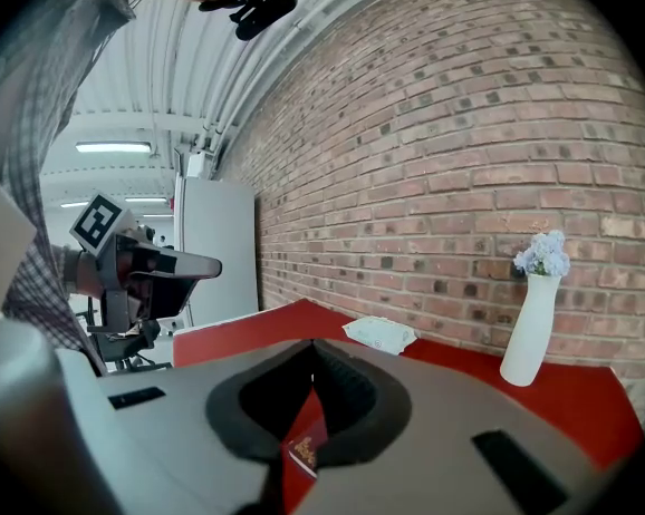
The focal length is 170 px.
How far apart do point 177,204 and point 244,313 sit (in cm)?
87.2

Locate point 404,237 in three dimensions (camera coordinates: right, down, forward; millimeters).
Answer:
(255, -61, 498)

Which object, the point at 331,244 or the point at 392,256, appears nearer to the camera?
the point at 392,256

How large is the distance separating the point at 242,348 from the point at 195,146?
3.305 metres

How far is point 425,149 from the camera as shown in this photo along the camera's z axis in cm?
41.5

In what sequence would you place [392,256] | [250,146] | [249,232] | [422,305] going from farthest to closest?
[250,146], [249,232], [392,256], [422,305]

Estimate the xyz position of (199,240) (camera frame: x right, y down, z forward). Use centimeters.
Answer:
(-76.9, -11.0, 90.2)

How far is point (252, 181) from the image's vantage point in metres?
1.356

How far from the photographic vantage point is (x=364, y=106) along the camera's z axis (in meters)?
0.534

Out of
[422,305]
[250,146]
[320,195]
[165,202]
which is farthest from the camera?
[165,202]

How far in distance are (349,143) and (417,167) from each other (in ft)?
1.017

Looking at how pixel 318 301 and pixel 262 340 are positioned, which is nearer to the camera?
pixel 262 340

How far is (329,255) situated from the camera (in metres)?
0.737

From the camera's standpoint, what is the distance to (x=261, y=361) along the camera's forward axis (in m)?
0.075

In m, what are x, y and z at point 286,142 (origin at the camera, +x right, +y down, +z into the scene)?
(-0.223, -0.739, 0.939)

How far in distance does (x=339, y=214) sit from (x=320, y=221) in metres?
0.115

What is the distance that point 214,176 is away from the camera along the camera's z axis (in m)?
2.854

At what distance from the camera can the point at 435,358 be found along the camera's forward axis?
35.4 centimetres

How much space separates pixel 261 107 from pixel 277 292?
168.8 centimetres

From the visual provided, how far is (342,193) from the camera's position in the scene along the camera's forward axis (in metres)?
0.663

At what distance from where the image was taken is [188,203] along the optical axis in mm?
839

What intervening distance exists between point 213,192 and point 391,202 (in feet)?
3.494

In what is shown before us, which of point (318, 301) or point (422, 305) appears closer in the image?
point (422, 305)
